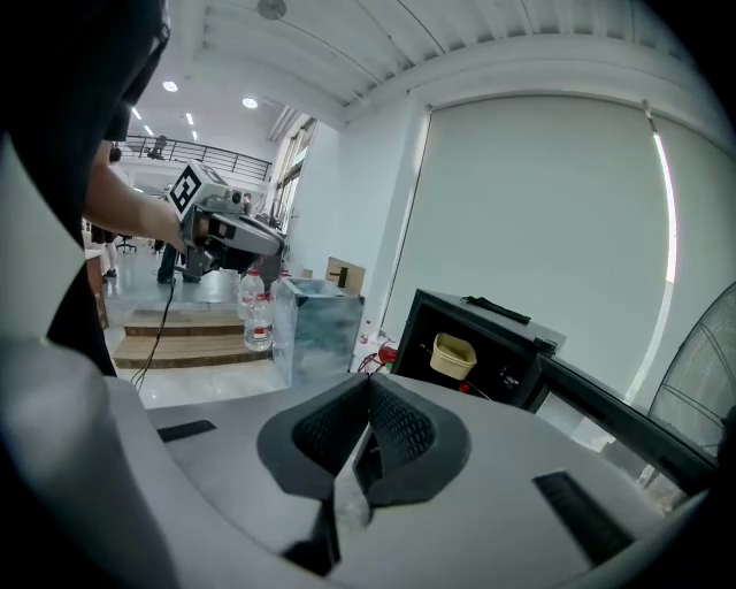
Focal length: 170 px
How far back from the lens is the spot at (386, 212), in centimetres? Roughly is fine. 126 cm
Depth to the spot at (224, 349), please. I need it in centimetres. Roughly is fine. 128 cm
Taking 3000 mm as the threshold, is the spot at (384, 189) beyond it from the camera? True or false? False
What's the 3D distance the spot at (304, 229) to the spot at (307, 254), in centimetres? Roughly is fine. 44 cm
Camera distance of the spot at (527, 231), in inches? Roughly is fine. 32 in
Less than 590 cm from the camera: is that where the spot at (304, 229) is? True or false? True
